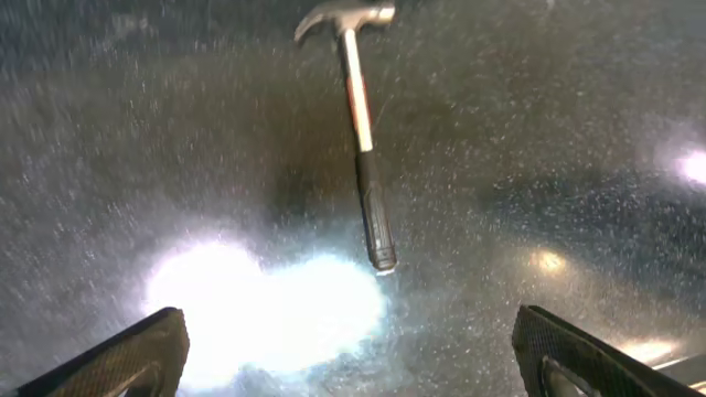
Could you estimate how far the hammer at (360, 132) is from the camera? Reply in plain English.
The camera's distance to the hammer at (360, 132) comes out to 252 mm.
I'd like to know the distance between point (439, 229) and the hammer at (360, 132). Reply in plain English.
Going straight from point (439, 229) to the hammer at (360, 132) covers 91 mm.
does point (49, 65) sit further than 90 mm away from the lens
Yes.
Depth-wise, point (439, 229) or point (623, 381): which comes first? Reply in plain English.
For point (439, 229) versus point (623, 381), closer to the camera is point (623, 381).
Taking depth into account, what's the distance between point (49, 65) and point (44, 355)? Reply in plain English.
A straight line from point (49, 65) to point (44, 355) would be 182 mm long.
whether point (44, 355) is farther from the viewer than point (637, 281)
No.
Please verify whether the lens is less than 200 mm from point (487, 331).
No.
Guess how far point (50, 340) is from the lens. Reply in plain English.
The z-distance from the camera to point (50, 340) is 227 mm.
